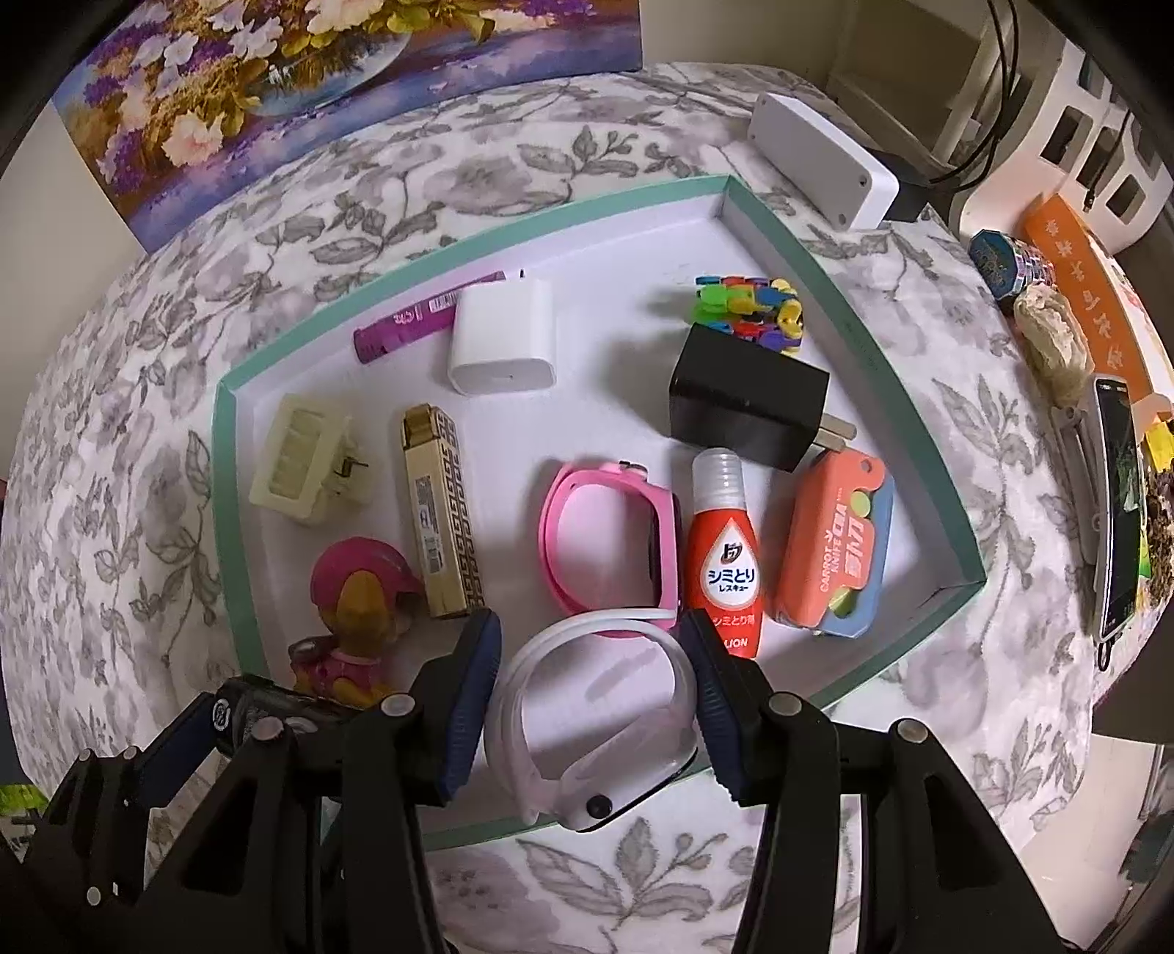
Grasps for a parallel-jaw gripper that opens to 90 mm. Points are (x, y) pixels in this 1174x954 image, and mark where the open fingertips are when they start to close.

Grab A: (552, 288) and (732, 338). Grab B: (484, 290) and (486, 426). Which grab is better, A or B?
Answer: B

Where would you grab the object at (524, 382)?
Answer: [[442, 354], [586, 341]]

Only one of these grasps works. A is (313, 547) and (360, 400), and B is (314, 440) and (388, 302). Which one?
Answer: A

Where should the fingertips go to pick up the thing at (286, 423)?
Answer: [[290, 541], [360, 404]]

